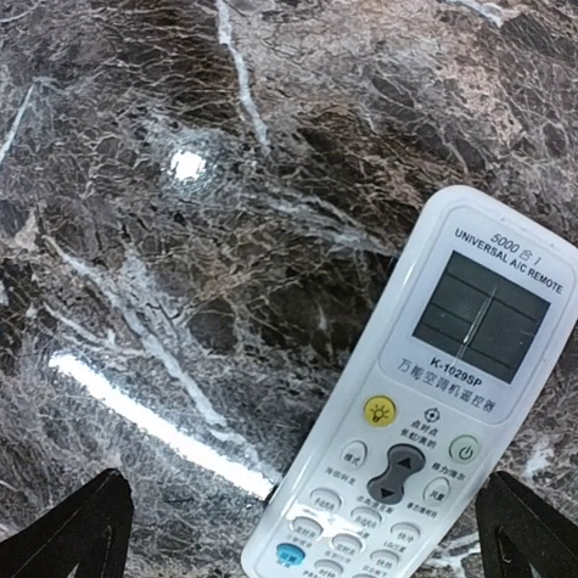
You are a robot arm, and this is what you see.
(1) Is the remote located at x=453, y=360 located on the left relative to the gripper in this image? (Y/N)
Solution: N
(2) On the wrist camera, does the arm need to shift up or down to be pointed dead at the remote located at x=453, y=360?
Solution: up
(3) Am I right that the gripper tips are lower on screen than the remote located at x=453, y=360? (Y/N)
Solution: Y
